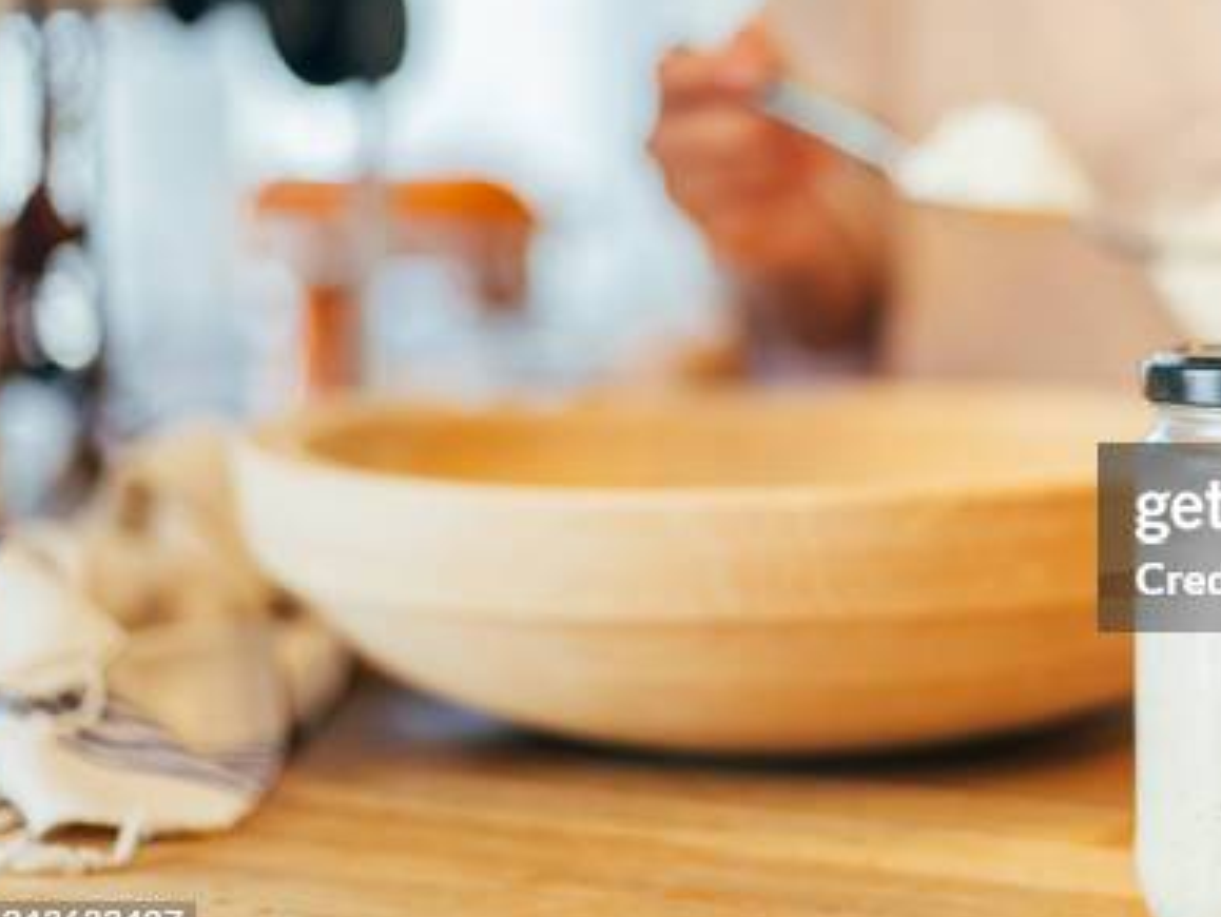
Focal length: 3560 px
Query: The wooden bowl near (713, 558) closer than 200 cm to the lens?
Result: yes
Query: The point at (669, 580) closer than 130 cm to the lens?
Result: yes
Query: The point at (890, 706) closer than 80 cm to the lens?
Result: no
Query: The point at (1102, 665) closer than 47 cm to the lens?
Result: no
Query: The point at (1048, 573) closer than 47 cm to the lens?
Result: no
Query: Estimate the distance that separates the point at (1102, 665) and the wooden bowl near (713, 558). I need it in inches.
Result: 5.4 in
